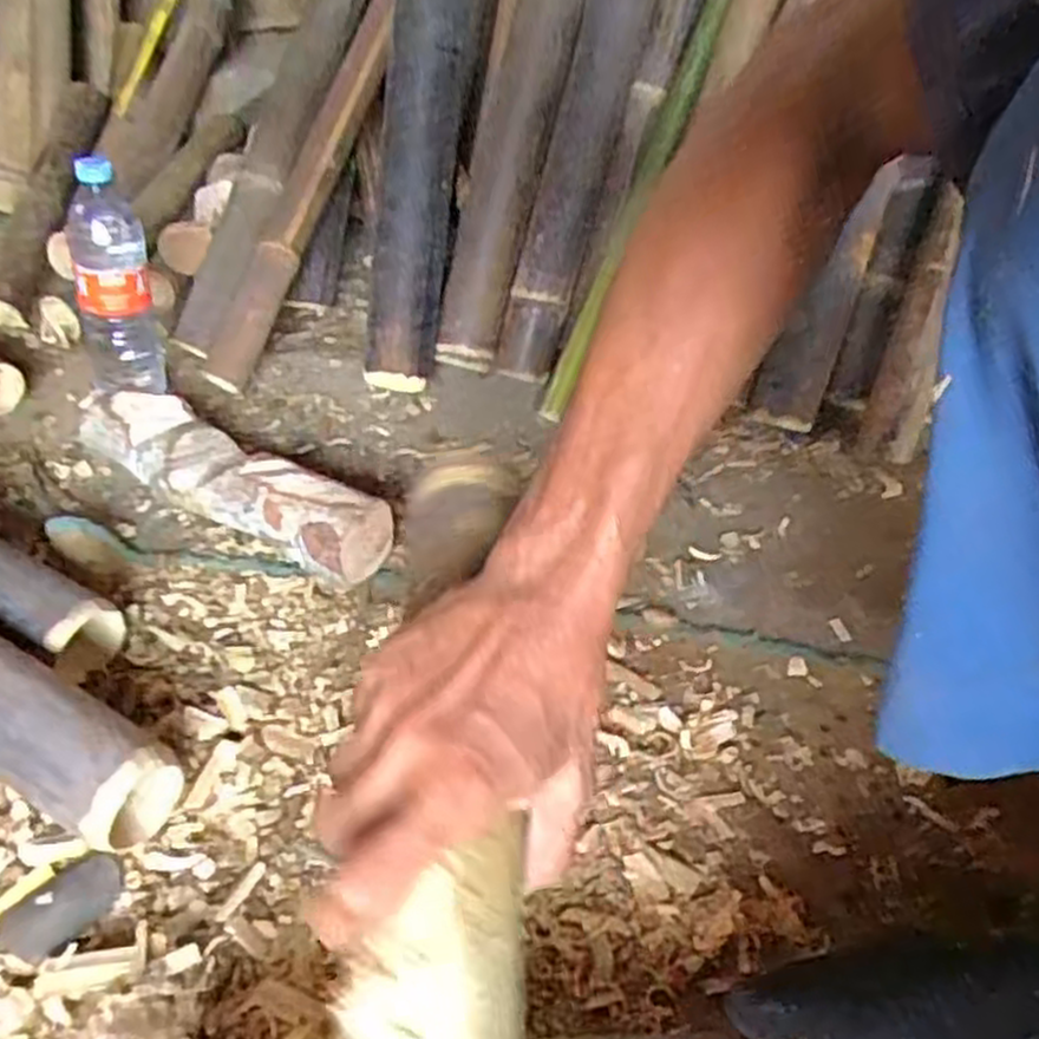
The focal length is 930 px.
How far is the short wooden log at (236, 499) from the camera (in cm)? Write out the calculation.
Edges: (80, 402), (387, 558)
Real size ≈ 30.3 cm
Size in the image = √((387 − 80)² + (558 − 402)²) = 344 px
Distance = focal length × real size / size in the image = 930 × 30.3 / 344 = 81.9 cm
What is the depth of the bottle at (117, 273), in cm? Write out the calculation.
Edges: (90, 154), (132, 391)
Real size ≈ 23.7 cm
Size in the image = √((132 − 90)² + (391 − 154)²) = 241 px
Distance = focal length × real size / size in the image = 930 × 23.7 / 241 = 91.5 cm
